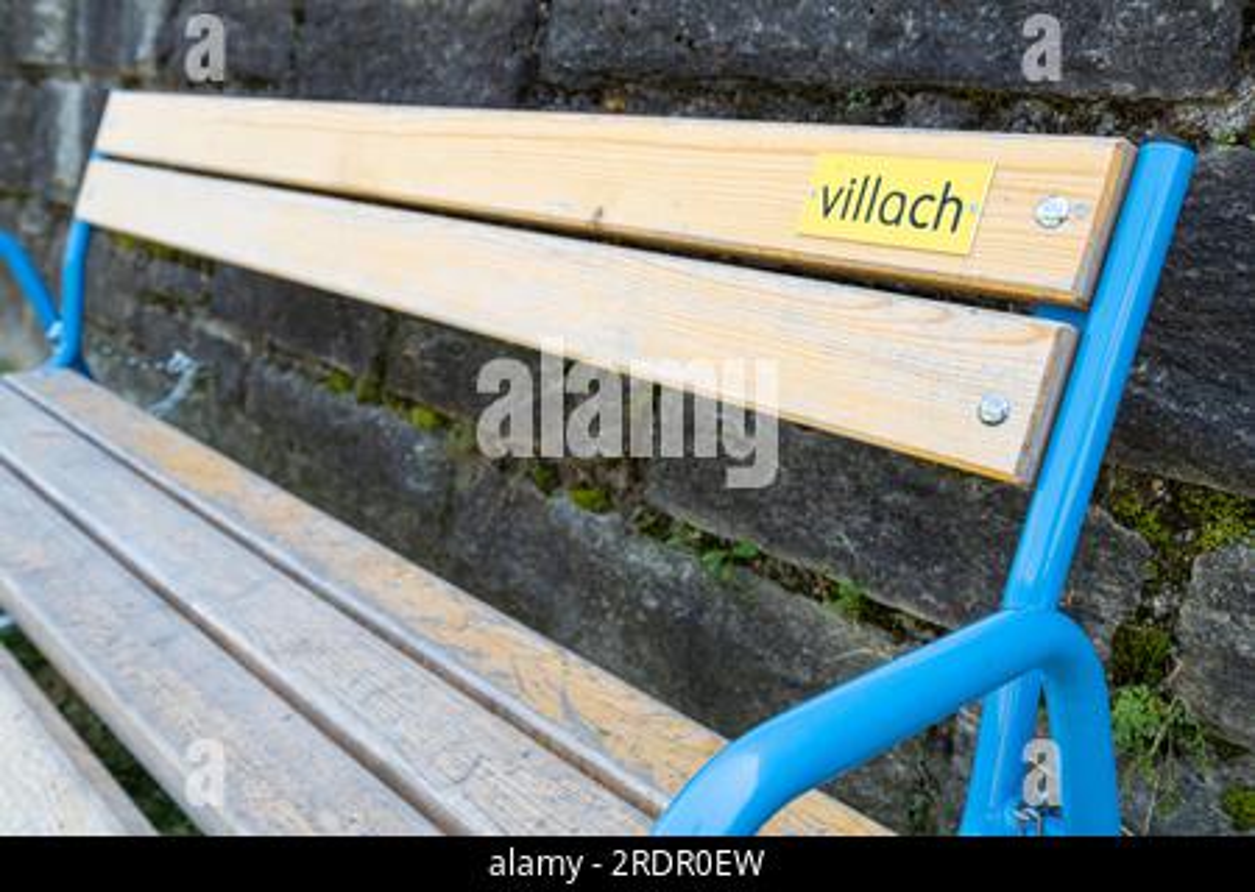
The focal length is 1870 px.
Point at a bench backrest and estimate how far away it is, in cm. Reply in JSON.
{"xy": [673, 193], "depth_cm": 189.8}
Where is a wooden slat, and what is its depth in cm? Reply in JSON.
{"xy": [651, 177], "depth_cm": 192.0}
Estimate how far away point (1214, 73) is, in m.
1.725
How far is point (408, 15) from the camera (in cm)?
257.5
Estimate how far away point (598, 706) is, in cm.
180.0
